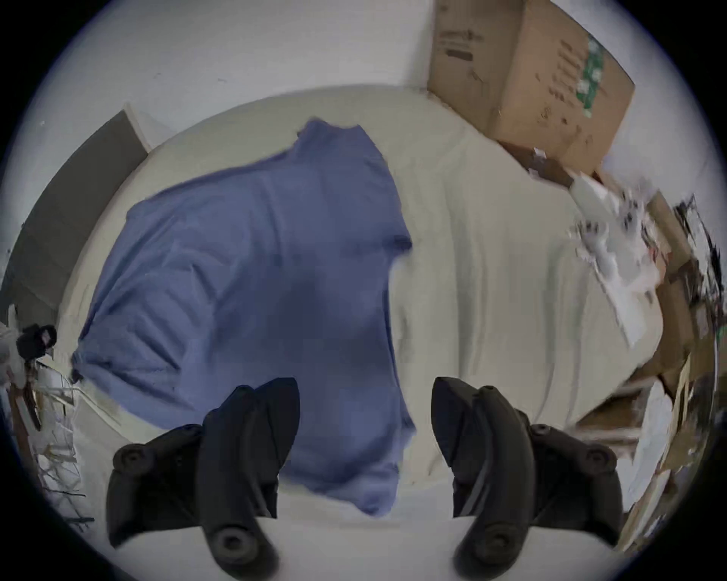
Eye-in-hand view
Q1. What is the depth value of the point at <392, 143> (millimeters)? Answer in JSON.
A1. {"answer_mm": 342}

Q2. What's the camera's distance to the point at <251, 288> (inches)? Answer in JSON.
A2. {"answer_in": 8.3}

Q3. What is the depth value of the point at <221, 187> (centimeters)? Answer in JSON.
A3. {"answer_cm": 29.8}

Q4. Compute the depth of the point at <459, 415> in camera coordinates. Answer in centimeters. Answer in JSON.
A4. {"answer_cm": 7.9}

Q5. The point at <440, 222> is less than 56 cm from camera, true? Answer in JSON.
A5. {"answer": true}

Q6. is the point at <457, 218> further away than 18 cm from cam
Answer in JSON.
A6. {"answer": true}

